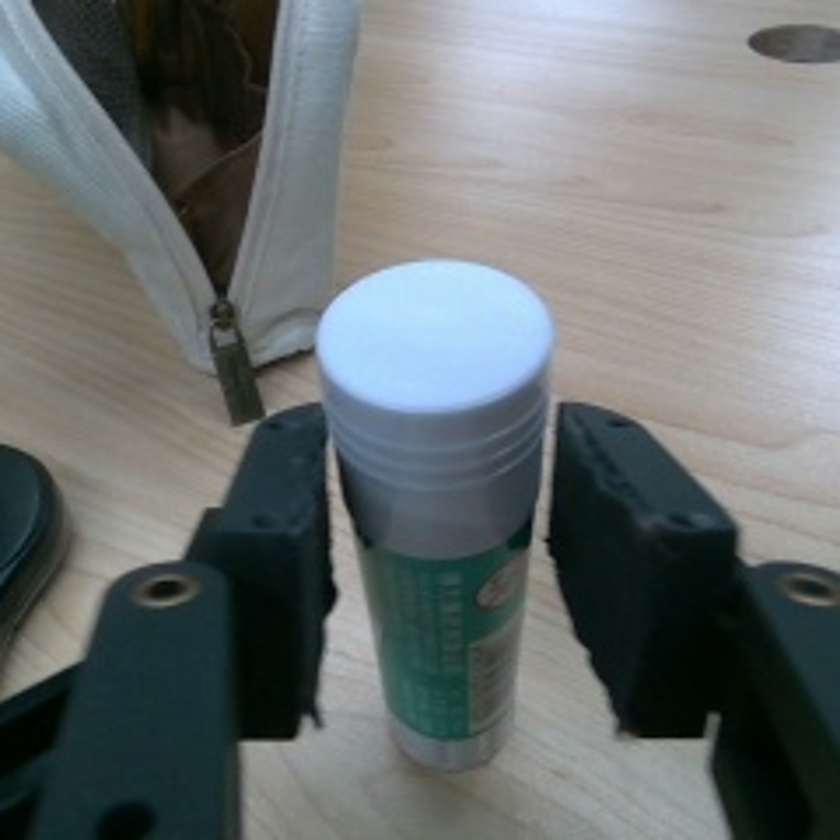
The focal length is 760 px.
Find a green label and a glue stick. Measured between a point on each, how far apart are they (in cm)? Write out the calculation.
Green label: pixel (446, 603), depth ≈ 8.4 cm
Glue stick: pixel (435, 334), depth ≈ 7.1 cm
Gap in the image plane ≈ 2.8 cm
Depth gap = 8.4 - 7.1 = 1.3 cm
Straight-line distance = √(gap in the image plane² + depth gap²) = √(2.8² + 1.3²) = 3.1 cm
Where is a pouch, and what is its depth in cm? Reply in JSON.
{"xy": [131, 96], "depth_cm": 25.2}
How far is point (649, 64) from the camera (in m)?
0.355
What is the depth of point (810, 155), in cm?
28.6
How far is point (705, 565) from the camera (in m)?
0.070
